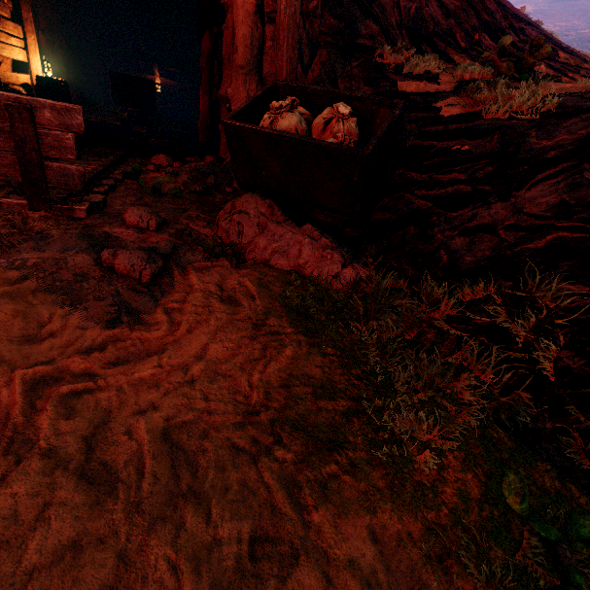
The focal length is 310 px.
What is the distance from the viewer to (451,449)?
1.72 meters

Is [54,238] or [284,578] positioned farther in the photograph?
[54,238]

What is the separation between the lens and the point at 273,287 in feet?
8.86

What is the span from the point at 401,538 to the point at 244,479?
0.75 meters

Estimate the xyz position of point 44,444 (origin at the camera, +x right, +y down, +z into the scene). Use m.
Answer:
(-1.14, 0.68, 1.42)

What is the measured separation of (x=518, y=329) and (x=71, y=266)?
3270 millimetres

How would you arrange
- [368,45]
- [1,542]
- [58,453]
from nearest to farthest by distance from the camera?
1. [1,542]
2. [58,453]
3. [368,45]

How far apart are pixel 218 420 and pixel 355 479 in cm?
78

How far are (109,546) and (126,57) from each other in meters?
22.6

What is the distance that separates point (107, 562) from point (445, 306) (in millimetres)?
2440

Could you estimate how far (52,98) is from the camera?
304 inches

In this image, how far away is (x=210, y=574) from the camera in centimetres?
114

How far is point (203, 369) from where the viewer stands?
1.96 metres

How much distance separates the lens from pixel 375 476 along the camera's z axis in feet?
5.14

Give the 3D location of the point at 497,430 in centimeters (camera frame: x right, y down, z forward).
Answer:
(124, 83, 188)

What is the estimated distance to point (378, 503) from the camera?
1459mm

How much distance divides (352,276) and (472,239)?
1.07m

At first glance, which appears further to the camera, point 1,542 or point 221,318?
point 221,318

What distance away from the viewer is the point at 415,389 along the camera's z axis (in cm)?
203

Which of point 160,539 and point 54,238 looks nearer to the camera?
point 160,539

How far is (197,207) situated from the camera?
3.72 metres

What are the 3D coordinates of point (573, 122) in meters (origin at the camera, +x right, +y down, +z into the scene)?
(2.61, -1.61, 2.90)

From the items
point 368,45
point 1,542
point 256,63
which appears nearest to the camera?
point 1,542
